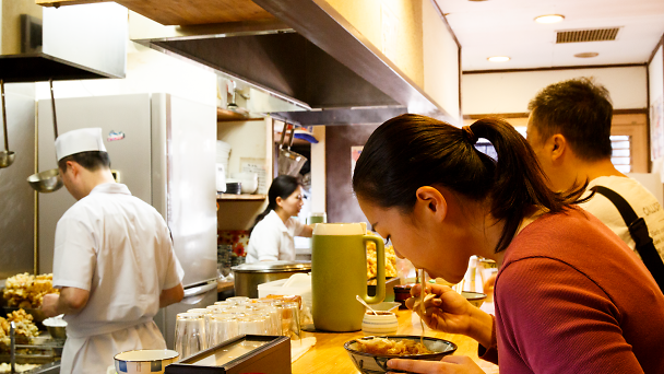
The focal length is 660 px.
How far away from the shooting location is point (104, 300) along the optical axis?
3068 mm

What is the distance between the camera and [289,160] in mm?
5618

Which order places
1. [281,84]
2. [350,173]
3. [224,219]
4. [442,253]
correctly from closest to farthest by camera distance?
[442,253], [281,84], [224,219], [350,173]

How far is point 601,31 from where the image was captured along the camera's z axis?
203 inches

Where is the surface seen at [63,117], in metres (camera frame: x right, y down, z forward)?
(-1.78, -0.46, 4.42)

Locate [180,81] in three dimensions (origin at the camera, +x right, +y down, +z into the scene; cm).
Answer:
(-118, -82, 518)

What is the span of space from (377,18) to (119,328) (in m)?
1.85

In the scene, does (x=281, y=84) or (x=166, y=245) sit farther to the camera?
(x=166, y=245)

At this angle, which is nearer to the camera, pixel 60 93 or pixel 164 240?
pixel 164 240

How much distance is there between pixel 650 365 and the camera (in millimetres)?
1004

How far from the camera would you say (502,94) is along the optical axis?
6.72 metres

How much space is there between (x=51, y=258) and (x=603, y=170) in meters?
3.56

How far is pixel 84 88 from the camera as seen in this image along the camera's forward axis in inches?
197

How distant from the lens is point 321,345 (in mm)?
1858

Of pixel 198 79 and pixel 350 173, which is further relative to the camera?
pixel 350 173

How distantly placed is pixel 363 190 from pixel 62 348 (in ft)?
8.96

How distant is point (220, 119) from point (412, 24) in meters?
2.62

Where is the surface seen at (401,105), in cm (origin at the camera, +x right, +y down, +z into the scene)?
(38, -44, 359)

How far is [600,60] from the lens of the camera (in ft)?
20.5

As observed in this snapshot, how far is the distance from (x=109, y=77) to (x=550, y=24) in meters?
3.24

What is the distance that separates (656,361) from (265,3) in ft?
4.01

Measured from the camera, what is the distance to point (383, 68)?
8.54 feet

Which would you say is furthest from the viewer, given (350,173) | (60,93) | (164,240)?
(350,173)
